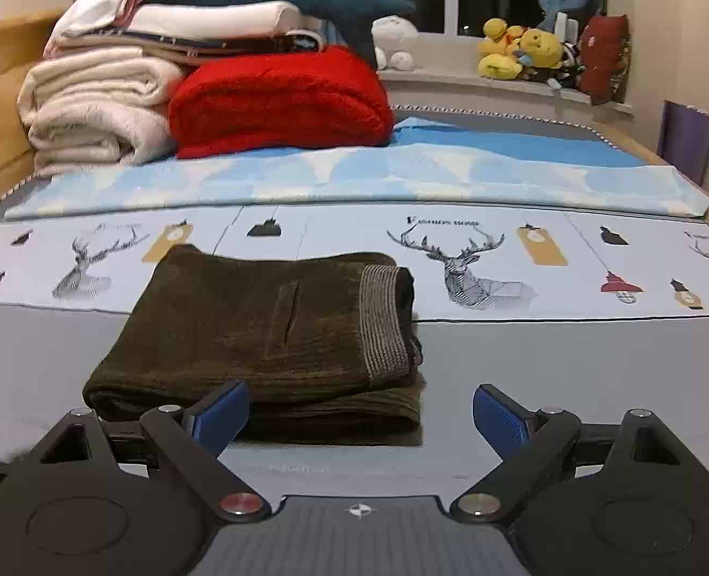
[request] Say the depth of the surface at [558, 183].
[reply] 0.807 m
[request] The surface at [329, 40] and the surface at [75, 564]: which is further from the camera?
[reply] The surface at [329, 40]
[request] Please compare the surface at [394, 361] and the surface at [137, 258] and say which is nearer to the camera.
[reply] The surface at [394, 361]
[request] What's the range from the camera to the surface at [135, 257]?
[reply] 0.597 m
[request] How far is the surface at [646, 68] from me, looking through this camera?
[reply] 1.070 m
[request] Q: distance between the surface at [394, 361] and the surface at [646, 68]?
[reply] 1.592 m
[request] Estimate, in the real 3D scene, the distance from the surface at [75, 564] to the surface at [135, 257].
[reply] 0.653 m
